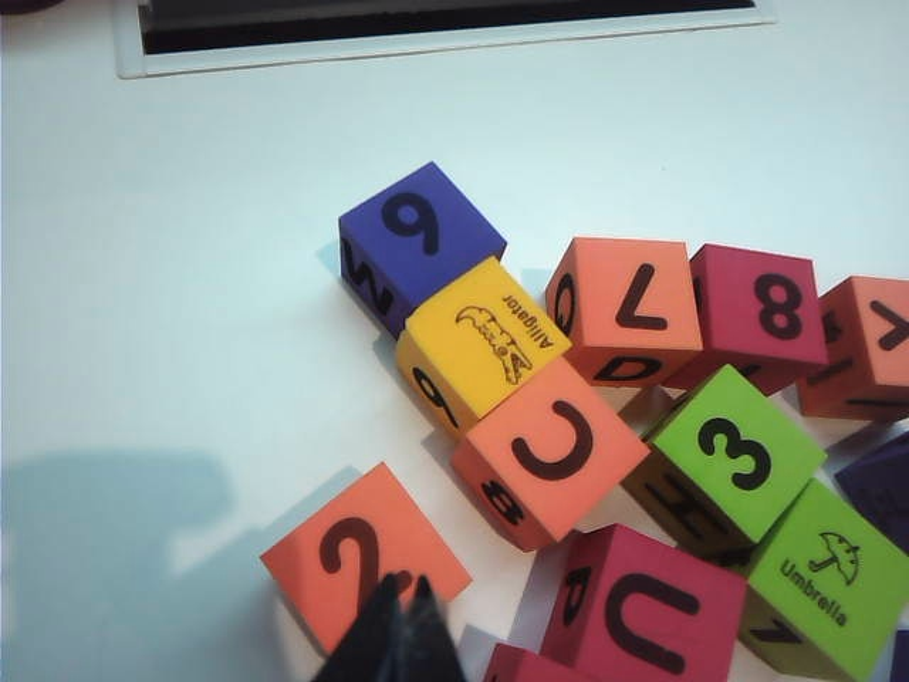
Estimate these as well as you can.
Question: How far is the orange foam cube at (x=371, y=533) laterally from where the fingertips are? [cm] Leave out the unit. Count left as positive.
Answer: 2.3

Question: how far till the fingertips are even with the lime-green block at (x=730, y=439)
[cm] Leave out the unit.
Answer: 13.5

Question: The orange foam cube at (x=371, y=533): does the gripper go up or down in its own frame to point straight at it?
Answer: down

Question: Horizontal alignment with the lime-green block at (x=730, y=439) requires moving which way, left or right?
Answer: right

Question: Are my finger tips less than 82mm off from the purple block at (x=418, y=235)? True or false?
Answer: False

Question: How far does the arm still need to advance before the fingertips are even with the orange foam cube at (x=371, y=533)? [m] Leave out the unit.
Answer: 0.093

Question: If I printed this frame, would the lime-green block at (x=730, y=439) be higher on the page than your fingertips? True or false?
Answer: True

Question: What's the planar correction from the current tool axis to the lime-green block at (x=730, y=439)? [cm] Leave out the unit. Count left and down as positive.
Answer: [-10.9, 7.3]

